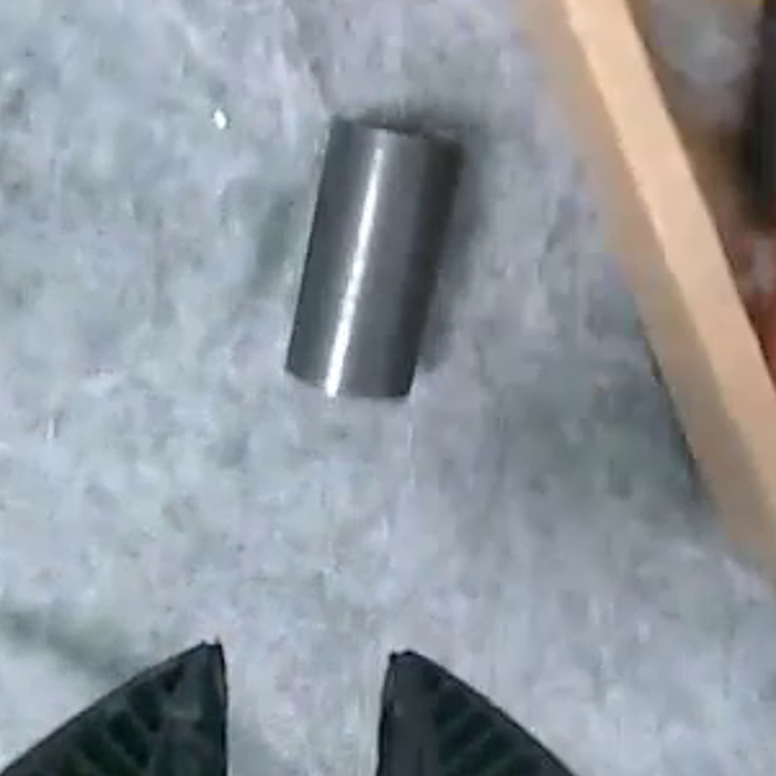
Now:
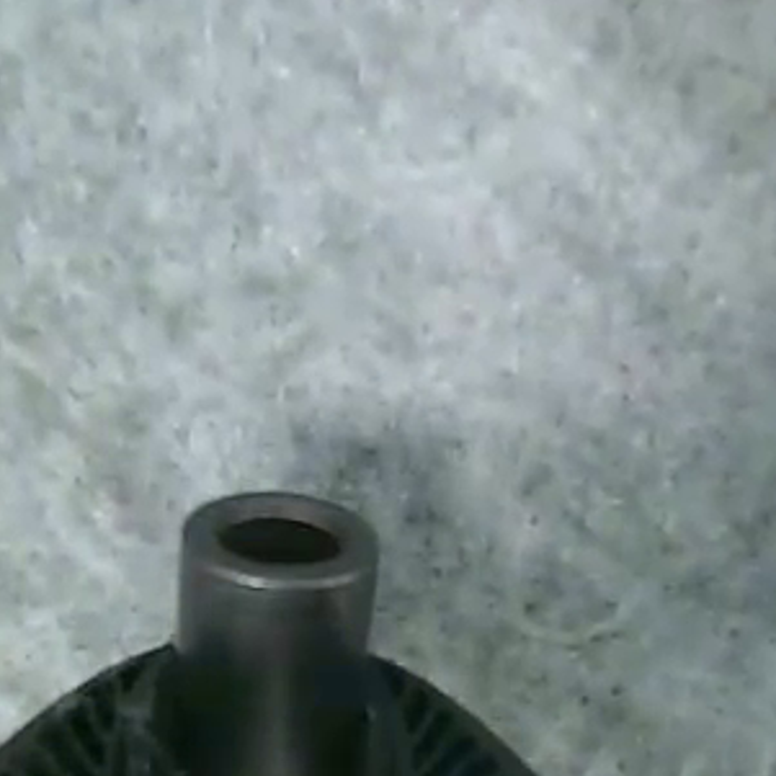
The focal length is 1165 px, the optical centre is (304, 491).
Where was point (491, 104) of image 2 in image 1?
[682, 705]
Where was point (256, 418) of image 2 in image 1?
out of view
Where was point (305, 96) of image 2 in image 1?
[564, 669]
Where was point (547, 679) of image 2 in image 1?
out of view
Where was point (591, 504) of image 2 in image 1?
out of view
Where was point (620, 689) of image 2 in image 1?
out of view
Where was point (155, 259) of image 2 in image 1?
hidden
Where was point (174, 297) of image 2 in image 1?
hidden
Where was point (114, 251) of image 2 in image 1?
hidden
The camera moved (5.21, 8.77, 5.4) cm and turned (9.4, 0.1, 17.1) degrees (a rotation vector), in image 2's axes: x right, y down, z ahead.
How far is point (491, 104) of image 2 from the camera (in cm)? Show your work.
Same point in image 1: (682, 705)
Lens distortion: small
Corrected for the turn = (682, 705) rotated by (-9.4, -0.1, -17.1) degrees = (770, 780)
Parallax in y = 780 - 104 = 676 px
Pixels from centre = 780 - 491 = 289 px
Depth = (focal length * move down - pixels from centre * move ahead) / parallax = (1165 * 8.77 - 289 * 5.4) / 676 = (10217.05 - 1560.6) / 676 = 8656.45 / 676 = 12.8 cm
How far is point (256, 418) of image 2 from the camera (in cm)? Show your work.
Same point in image 1: out of view, so can't triangulate
Depth ~ 13.0 cm
